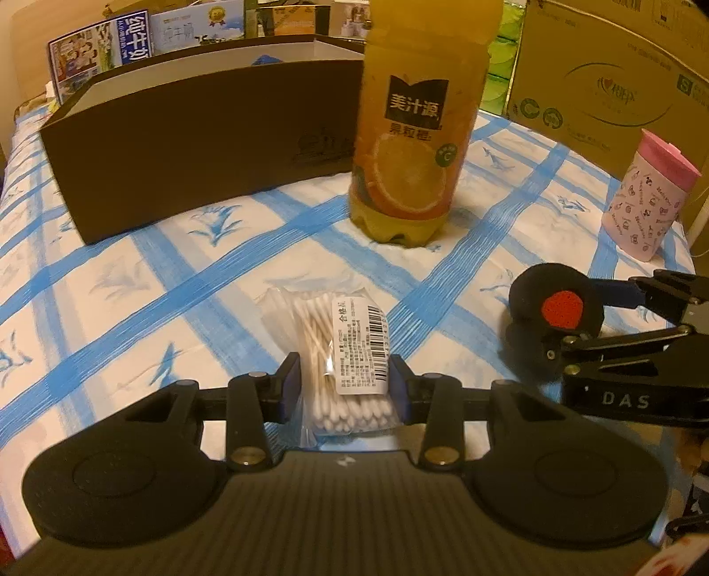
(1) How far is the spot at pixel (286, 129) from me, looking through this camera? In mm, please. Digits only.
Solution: 259
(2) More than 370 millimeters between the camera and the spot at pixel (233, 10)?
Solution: Yes.
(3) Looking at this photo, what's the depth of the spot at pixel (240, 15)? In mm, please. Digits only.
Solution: 587
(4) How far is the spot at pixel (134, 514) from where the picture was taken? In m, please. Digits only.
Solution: 0.036
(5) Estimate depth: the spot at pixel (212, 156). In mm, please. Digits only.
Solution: 243
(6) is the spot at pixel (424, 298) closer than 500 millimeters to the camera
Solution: Yes.
